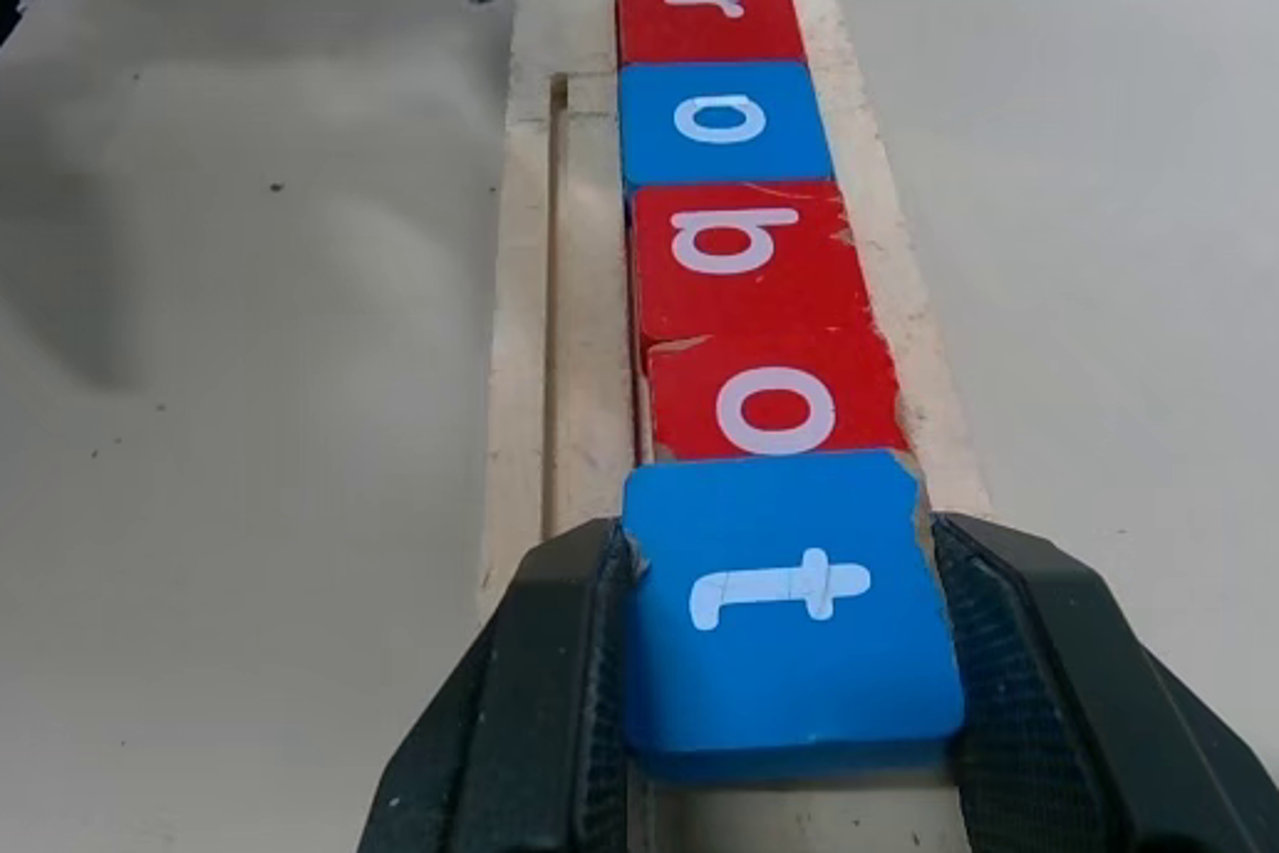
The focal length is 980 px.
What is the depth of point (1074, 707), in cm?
6.6
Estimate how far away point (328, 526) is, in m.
0.130
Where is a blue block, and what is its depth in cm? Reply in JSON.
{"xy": [786, 653], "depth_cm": 8.7}
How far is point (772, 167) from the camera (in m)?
0.138
